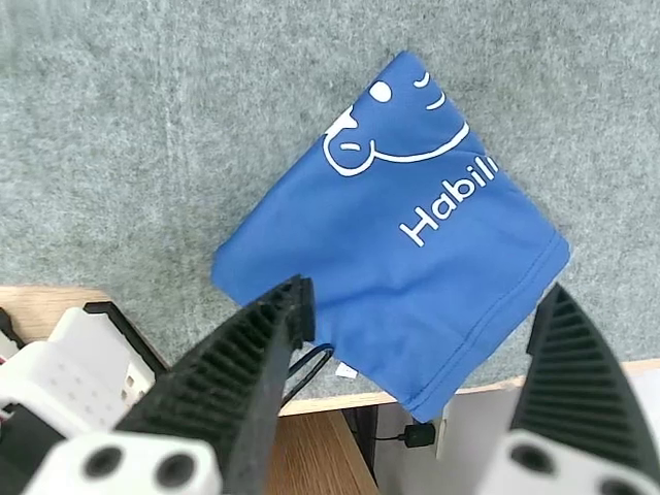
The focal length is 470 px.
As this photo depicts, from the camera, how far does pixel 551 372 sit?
0.310ft

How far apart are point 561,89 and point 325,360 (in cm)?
22.4

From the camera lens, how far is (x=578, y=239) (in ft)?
1.063

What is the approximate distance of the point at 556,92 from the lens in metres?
0.289

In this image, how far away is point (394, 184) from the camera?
0.265 meters

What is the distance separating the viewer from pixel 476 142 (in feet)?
0.879

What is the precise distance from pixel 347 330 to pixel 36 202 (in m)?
0.182

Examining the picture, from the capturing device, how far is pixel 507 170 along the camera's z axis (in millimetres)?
296

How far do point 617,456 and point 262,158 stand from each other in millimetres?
214

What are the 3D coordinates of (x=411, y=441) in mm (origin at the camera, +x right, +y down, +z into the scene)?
(175, 402, 940)

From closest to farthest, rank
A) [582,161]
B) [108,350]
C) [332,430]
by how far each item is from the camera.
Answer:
[108,350], [582,161], [332,430]

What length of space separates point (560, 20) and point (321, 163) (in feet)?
0.555

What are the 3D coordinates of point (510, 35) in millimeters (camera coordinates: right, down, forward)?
(108, -119, 272)

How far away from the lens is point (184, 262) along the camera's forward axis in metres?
0.261

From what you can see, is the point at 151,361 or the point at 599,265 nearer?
the point at 151,361

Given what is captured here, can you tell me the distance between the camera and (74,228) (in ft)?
0.796

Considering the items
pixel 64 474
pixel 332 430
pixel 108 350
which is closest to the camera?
pixel 64 474

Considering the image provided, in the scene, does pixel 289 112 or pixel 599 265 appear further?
pixel 599 265

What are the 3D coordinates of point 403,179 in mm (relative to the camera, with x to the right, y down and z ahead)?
(45, -35, 265)

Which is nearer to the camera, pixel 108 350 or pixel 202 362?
pixel 202 362

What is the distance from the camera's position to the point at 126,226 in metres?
0.248

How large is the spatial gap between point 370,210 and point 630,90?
0.631ft

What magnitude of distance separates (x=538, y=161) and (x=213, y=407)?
0.277 metres
